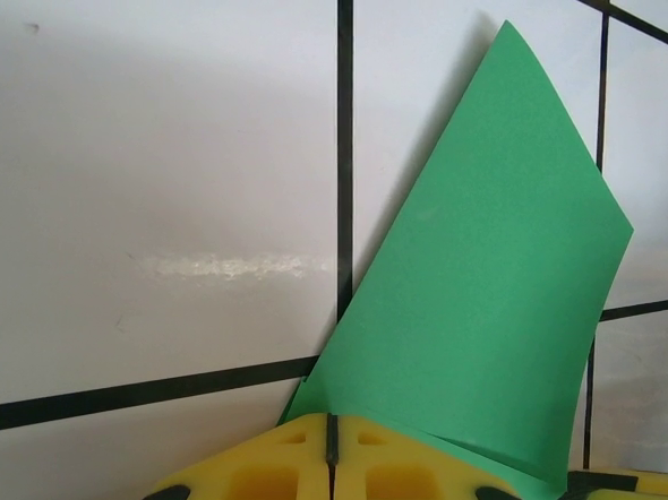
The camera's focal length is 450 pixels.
How much should the hand move in the plane normal to the approach direction to point right at the green sheet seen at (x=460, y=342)? No need to be exact.

To center the green sheet on the tool axis, the gripper moves 33mm to the right and 5mm up.

How much approach distance remains between the fingertips and the green sheet? No need to be exact.

The fingertips would come level with the green sheet after a forward move of 28mm.

